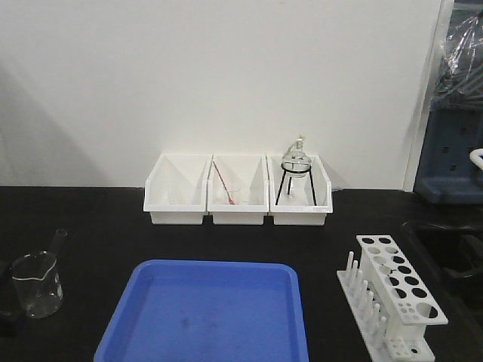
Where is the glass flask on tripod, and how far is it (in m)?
(296, 163), 1.005 m
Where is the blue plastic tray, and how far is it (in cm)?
(166, 300), 72.6 cm
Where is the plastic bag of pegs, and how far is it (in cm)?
(459, 87), 92.0 cm
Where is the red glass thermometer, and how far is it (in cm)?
(229, 198), 104.1 cm
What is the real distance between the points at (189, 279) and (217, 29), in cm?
63.1
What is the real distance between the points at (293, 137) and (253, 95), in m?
0.168
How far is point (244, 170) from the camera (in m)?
1.113
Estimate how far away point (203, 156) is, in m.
1.101
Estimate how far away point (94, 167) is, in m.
1.136
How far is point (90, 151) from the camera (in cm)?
111.6
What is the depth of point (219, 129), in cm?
107.6
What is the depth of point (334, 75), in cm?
101.0
